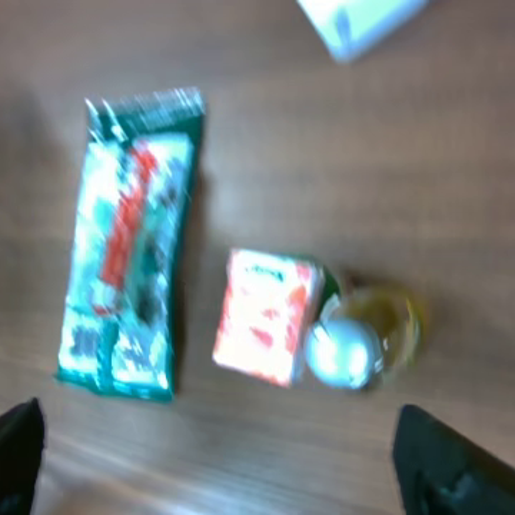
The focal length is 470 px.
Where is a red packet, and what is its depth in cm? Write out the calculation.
Pixel: (275, 281)
Endpoints: (258, 377), (278, 257)
Apparent span = √((278 - 258)² + (377 - 257)²) = 122 px
Actual span ≈ 7.4 cm
Depth = focal length · actual span / apparent span = 470 · 7.4 / 122 = 28.5 cm
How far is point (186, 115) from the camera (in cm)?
45.5
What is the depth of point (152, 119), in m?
0.467
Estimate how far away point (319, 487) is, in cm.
36.4
